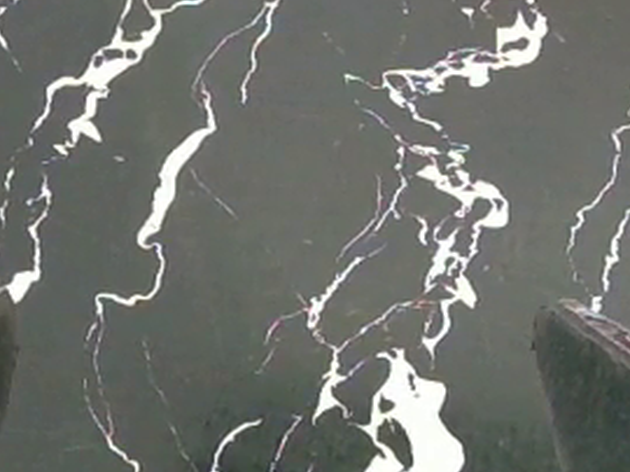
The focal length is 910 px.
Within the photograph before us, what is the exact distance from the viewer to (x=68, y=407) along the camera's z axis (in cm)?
24.6

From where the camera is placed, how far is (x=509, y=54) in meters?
0.312

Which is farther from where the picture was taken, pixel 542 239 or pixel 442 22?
pixel 442 22

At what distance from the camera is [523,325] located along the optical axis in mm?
254

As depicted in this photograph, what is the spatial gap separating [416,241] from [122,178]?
95mm

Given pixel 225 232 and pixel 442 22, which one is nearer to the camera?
pixel 225 232

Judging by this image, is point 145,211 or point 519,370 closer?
point 519,370

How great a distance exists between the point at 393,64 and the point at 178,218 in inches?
3.66

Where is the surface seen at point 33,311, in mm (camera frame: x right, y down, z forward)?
(-82, 22, 263)

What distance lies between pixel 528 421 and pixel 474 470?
0.065 feet

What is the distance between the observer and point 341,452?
236 mm

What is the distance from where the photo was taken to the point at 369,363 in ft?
0.820

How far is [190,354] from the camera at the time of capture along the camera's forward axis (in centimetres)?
25.3

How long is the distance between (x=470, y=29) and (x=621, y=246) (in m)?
0.098

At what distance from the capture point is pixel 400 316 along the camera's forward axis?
0.844 feet

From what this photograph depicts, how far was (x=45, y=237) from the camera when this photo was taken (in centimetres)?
27.7

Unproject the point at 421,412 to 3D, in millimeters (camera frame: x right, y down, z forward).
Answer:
(28, 46, 241)

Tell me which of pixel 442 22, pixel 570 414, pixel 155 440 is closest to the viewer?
pixel 570 414

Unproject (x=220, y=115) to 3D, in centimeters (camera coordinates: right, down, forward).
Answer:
(-3.2, -4.0, 30.2)

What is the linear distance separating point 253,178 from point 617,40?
13.6cm

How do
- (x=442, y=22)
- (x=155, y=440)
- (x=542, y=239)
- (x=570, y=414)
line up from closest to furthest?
(x=570, y=414) → (x=155, y=440) → (x=542, y=239) → (x=442, y=22)

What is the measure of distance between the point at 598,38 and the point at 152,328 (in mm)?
181

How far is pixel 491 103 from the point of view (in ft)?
0.983
